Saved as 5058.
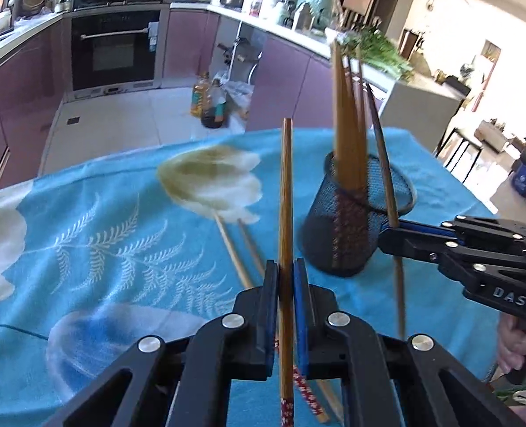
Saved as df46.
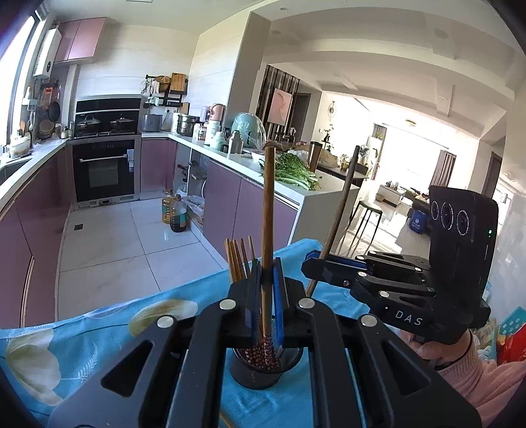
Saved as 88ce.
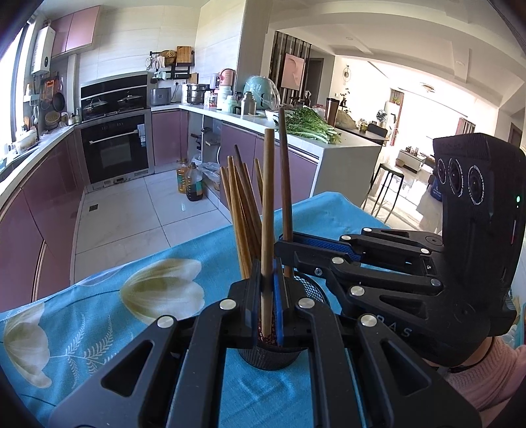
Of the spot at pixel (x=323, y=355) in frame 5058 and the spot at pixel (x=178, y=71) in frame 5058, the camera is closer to the spot at pixel (x=323, y=355) in frame 5058.
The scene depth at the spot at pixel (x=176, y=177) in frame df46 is 79.6 in.
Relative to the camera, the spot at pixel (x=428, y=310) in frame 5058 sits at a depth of 9.6 in.
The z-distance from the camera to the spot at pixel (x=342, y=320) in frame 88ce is 2.9 in.
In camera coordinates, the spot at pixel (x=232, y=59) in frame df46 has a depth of 59.4 in.
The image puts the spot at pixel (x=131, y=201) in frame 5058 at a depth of 10.3 in.
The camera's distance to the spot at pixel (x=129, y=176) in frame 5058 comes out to 11.0 in.
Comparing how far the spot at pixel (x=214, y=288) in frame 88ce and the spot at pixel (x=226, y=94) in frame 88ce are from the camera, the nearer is the spot at pixel (x=214, y=288) in frame 88ce.
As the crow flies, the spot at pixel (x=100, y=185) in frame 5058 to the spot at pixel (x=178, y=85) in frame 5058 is 93.3 in.
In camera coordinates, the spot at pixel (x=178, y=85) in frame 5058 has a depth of 88.1 in.
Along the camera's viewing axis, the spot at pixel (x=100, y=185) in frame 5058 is 10.2 in out.
